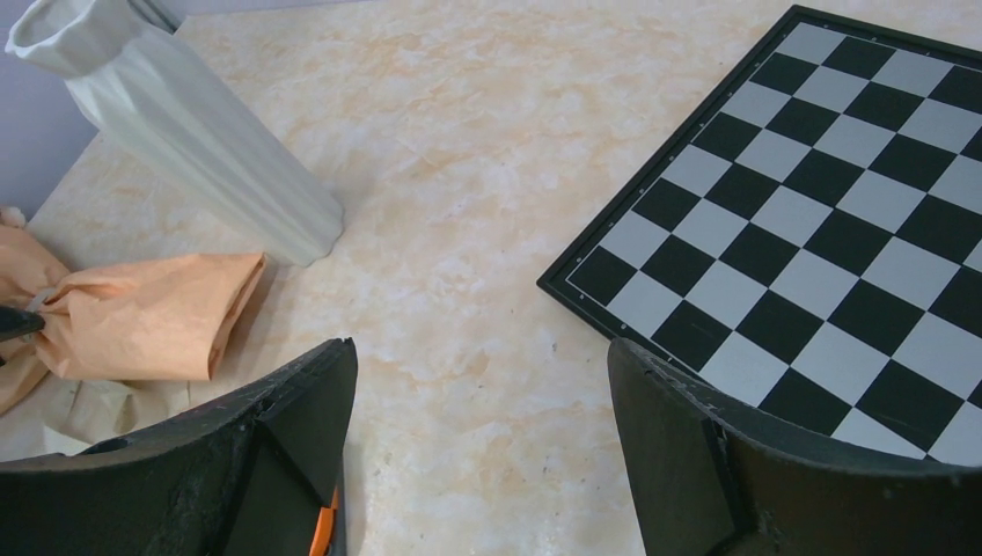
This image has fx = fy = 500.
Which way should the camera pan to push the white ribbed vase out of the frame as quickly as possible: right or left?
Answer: Right.
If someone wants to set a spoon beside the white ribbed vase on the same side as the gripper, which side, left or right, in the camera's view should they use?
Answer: Right.
